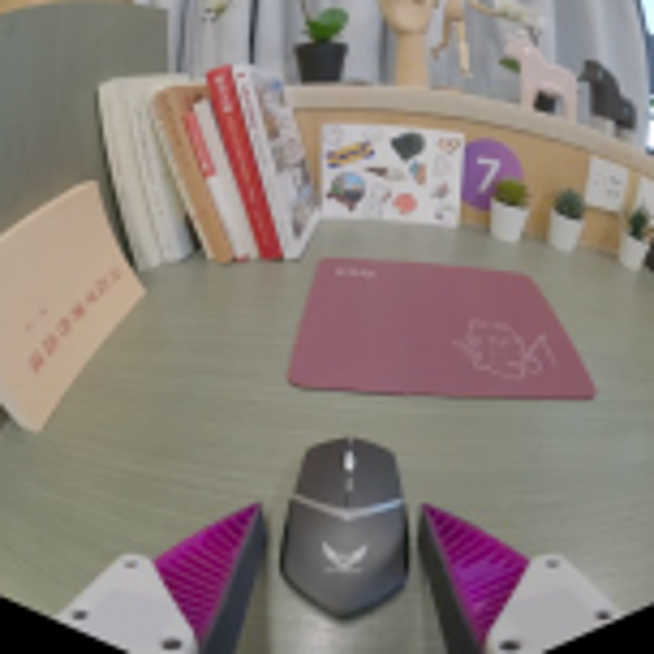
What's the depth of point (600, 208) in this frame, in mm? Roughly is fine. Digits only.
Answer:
501
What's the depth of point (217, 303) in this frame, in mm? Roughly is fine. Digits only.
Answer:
381
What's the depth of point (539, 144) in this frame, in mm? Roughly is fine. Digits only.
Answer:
470
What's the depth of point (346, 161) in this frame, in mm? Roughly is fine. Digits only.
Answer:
530
